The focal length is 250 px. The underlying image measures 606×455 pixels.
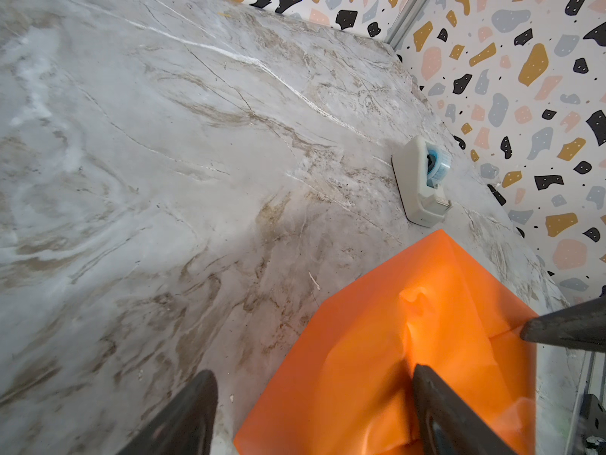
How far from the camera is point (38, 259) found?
0.17 meters

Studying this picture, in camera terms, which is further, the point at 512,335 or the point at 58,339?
the point at 58,339

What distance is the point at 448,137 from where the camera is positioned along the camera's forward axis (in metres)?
0.54

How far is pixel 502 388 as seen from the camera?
9.6 centimetres

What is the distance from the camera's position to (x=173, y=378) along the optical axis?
0.541ft

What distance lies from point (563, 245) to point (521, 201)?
0.364ft

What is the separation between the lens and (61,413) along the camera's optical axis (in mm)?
140

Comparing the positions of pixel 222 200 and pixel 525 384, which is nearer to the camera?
pixel 525 384

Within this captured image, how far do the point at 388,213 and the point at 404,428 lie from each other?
0.919 feet

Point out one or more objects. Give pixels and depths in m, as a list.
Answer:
- marble table (153,157): 0.228 m

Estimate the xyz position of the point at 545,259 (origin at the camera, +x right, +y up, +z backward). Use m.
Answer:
(0.521, -0.065, -0.514)

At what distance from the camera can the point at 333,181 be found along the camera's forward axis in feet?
1.03

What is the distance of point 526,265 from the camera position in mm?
441

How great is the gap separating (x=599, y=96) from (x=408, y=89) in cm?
31.9

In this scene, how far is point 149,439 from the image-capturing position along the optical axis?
0.06m

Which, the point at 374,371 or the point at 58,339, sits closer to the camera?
the point at 374,371

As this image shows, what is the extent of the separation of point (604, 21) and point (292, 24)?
0.51m

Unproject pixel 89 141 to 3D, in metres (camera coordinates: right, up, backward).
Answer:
(-0.166, 0.063, -0.212)
